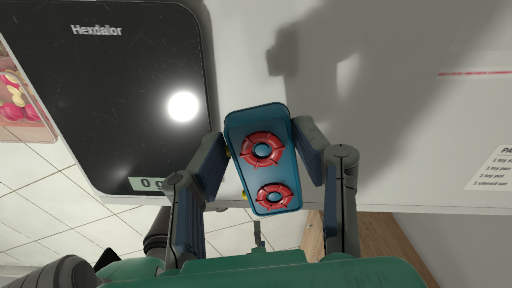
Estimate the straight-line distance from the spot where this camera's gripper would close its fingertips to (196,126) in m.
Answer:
0.109

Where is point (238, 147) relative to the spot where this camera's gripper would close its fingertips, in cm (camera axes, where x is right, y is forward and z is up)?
(-1.3, -0.1, 0.0)

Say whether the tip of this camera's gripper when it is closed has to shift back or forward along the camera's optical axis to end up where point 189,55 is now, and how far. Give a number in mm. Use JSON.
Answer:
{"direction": "forward", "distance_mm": 46}

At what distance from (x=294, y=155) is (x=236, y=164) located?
1.53 inches

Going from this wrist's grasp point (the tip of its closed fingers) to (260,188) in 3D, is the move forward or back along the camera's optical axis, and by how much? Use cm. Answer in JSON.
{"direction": "forward", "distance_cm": 1.8}

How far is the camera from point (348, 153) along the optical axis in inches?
3.32

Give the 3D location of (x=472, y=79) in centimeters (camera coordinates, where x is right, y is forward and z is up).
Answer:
(21.6, 19.7, 6.4)

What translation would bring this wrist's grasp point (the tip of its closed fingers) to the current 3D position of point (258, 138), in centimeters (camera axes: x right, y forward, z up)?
(0.0, -0.9, 0.5)

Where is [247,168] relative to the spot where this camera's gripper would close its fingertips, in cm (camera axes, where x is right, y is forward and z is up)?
(-0.8, 0.9, -1.5)

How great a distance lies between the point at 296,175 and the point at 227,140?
0.054 metres

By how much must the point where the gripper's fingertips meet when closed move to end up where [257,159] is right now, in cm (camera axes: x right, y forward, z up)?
(-0.1, 0.1, -0.8)

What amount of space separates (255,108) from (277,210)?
0.086 m

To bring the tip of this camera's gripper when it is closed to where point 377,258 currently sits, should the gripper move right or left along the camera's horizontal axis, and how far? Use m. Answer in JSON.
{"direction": "right", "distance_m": 0.022}

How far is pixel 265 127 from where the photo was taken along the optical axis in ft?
0.388

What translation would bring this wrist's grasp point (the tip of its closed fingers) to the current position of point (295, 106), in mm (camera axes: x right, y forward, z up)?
(41, 89, 43)

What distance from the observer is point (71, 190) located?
1450 millimetres

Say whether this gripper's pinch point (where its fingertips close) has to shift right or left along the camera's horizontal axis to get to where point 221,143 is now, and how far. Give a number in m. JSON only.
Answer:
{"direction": "left", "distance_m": 0.024}

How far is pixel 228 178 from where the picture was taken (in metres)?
0.275

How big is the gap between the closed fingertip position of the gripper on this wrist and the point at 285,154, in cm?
1.8

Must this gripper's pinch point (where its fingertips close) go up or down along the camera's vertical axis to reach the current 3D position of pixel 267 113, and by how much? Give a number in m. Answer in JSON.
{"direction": "up", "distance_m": 0.020}
